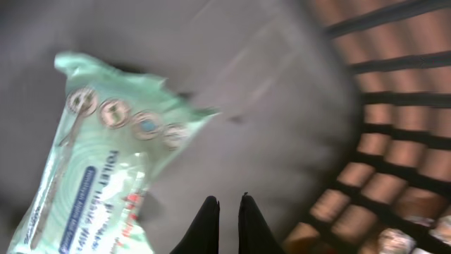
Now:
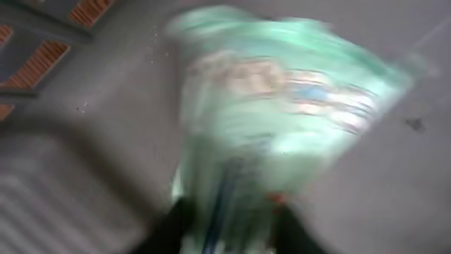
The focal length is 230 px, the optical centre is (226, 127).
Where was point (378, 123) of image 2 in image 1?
[213, 122]
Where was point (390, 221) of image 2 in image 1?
[235, 188]
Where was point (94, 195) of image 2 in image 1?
out of view
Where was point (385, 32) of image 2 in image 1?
[206, 59]
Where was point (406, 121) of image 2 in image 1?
[232, 118]
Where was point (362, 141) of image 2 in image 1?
[205, 136]
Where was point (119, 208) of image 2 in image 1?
out of view
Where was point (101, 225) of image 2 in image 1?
out of view
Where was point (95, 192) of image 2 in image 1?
out of view
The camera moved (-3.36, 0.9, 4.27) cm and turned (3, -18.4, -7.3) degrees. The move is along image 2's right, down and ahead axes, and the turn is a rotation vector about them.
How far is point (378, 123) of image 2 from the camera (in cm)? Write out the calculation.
In image 1: (213, 122)
Lens distortion: small
Corrected for the turn = (213, 122) rotated by (-3, 18.4, 7.3) degrees = (288, 137)
Parallax in x = 288 - 378 = -90 px
Pixels from centre = 288 - 226 = 62 px
Depth = (focal length · move right - pixels from centre · move ahead) / parallax = (230 · (-3.36) - 62 · 4.27) / (-90) = (-772.8 - 264.74) / (-90) = -1037.54 / (-90) = 11.5 cm
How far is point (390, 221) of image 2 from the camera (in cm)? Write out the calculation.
In image 1: (235, 188)
Lens distortion: small
Corrected for the turn = (235, 188) rotated by (-3, 18.4, 7.3) degrees = (304, 211)
Parallax in x = 304 - 390 = -86 px
Pixels from centre = 304 - 226 = 78 px
Depth = (focal length · move right - pixels from centre · move ahead) / parallax = (230 · (-3.36) - 78 · 4.27) / (-86) = (-772.8 - 333.06) / (-86) = -1105.86 / (-86) = 12.9 cm
